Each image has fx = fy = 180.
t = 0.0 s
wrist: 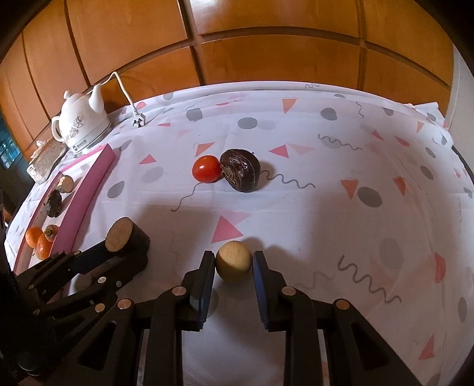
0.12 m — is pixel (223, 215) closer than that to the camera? no
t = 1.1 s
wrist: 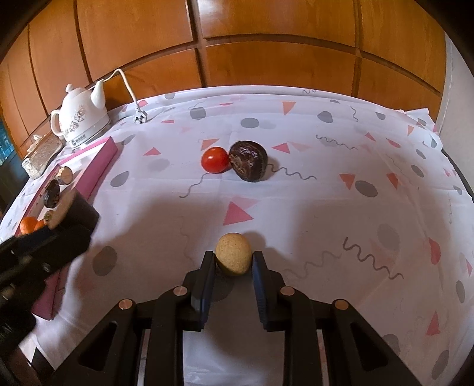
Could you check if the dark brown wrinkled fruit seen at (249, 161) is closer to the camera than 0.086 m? no
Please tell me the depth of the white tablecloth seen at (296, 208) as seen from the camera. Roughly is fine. 0.16 m
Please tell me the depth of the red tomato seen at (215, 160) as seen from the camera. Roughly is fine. 0.19 m
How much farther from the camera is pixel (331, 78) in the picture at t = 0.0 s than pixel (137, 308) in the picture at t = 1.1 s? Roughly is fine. 0.23 m
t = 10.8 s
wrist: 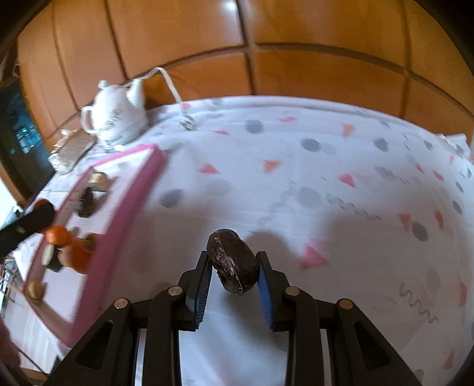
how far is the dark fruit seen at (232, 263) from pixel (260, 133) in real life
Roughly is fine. 0.25 m
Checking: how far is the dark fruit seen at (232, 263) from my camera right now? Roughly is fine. 0.10 m
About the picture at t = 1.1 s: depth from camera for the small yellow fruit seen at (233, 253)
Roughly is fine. 0.11 m
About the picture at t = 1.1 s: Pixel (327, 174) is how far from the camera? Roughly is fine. 0.19 m
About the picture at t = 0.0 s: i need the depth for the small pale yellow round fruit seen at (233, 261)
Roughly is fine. 0.11 m
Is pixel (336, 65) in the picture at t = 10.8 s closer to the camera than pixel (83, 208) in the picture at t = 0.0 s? no
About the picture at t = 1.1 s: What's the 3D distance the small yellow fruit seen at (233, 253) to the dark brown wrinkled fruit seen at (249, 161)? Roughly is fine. 0.09 m
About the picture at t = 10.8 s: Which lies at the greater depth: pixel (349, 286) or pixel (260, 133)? pixel (260, 133)
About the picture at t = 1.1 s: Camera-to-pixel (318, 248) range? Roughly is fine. 0.13 m
